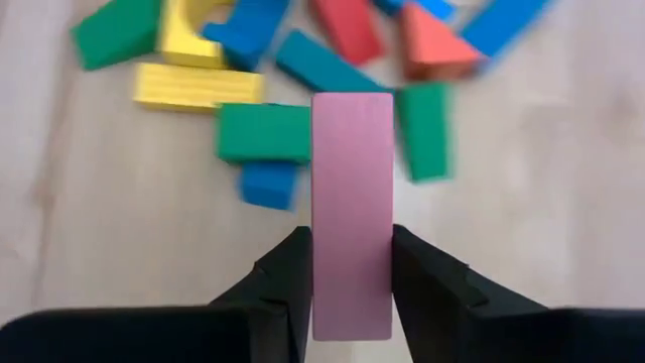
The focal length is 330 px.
**Question:** Which way across the photo must the blue block at <267, 177> be dragged so that it reaches the green block at <115, 34>? Answer right or left.
**Answer:** left

**Question:** If the yellow block at <175, 89> stays put, which way does the long pink block at <353, 127> go to reach it, right or left?
**Answer:** left

**Question:** With fingers that open to 4.1 cm, is the blue block at <267, 177> too wide for the gripper to close around it?
**Answer:** no

**Question:** Is the yellow block at <175, 89> too wide to be grasped by fingers that can open only to 1.2 cm?
**Answer:** yes

**Question:** With the gripper fingers opening to 1 cm, is the long pink block at <353, 127> narrow enough to fit between them?
**Answer:** no

**Question:** Assuming the yellow block at <175, 89> stays put, should the blue block at <267, 177> be carried down or up in the picture to reach it?
**Answer:** up

